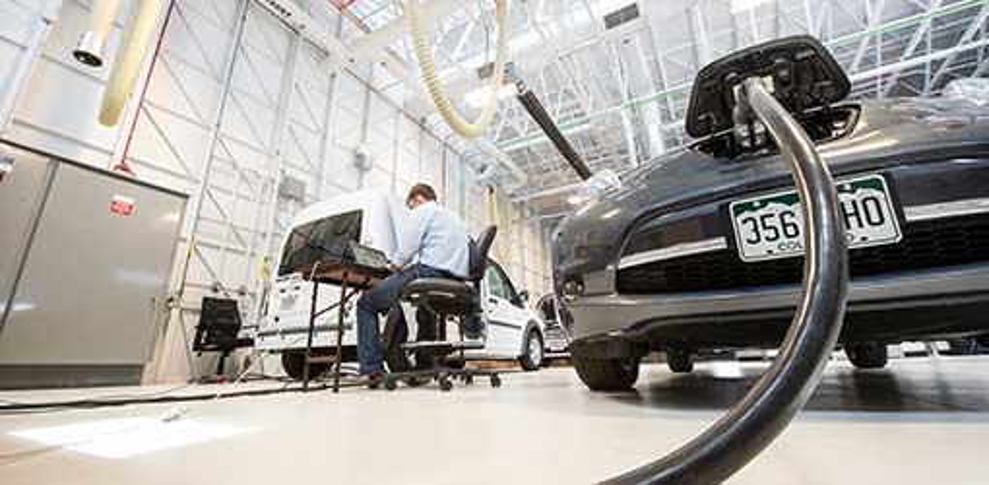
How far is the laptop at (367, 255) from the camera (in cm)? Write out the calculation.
Opposite edges: (351, 251), (388, 263)
Physical size ≈ 23.2 cm
Apparent size = sqrt((388 - 351)^2 + (263 - 251)^2) = 39 px
Focal length ≈ 420 px
Distance from the camera = focal length * physical size / apparent size = 420 * 23.2 / 39 = 249.8 cm
